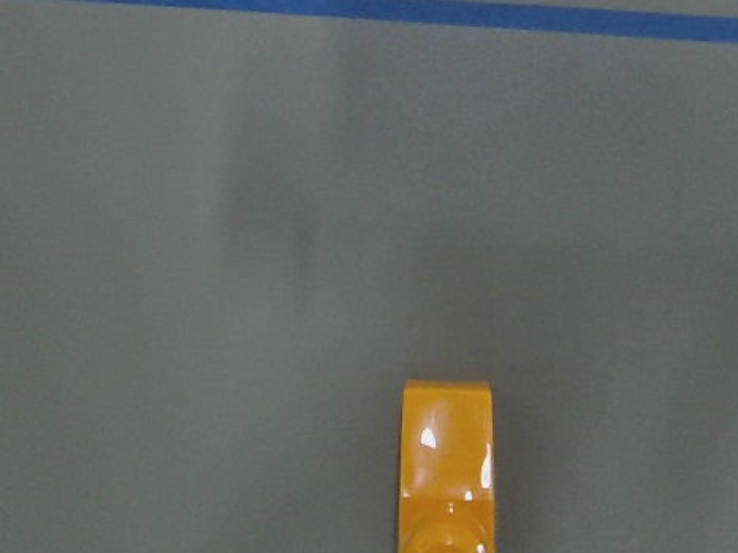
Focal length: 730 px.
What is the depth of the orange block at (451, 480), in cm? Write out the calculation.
True size: about 3.0 cm
Opposite edges: (401, 480), (493, 480)
Size in the image = 493 - 401 = 92 px
Depth = focal length * true size / size in the image = 730 * 3.0 / 92 = 23.8 cm
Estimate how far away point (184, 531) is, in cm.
28.1
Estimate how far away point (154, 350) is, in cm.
28.8
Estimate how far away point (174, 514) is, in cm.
28.2
